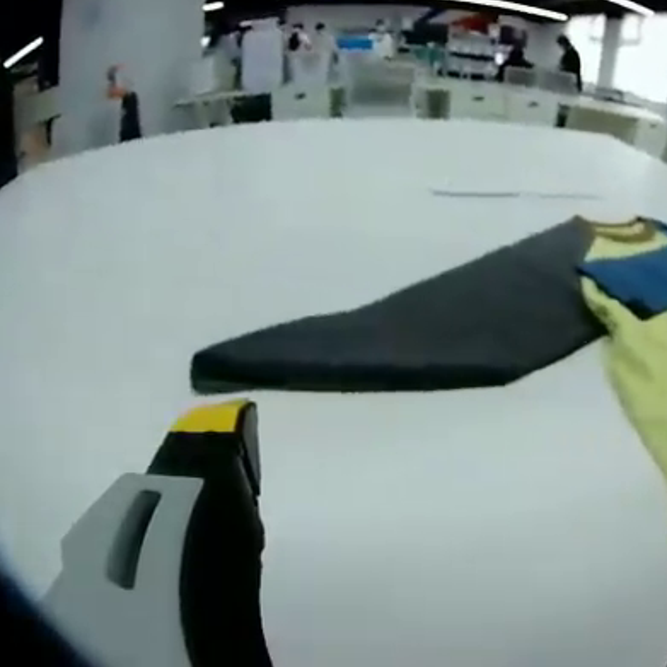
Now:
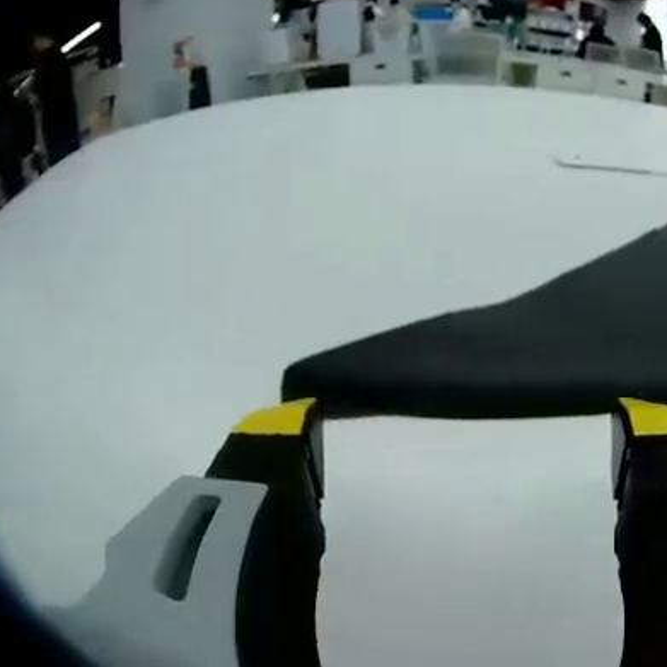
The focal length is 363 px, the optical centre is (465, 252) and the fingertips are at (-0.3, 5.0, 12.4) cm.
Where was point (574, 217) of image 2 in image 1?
[436, 239]
